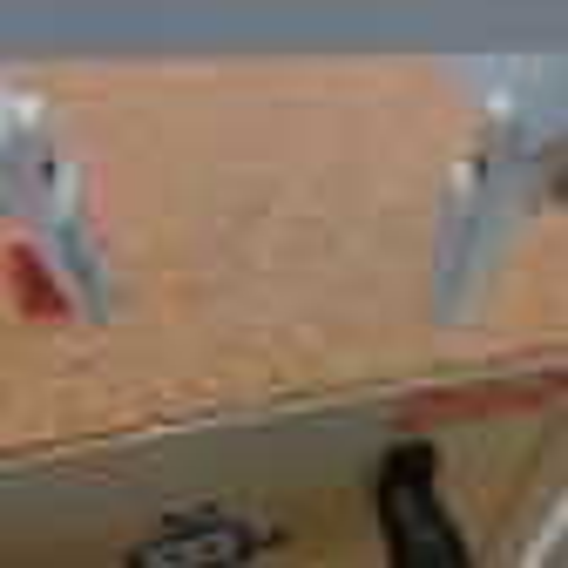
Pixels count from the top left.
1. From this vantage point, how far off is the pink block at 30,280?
I'd say 26.5 cm.
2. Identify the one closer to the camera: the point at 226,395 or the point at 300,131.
The point at 226,395 is nearer.
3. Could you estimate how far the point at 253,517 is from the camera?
30.8 cm, roughly.
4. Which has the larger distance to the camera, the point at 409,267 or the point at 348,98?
The point at 348,98 is the farther one.
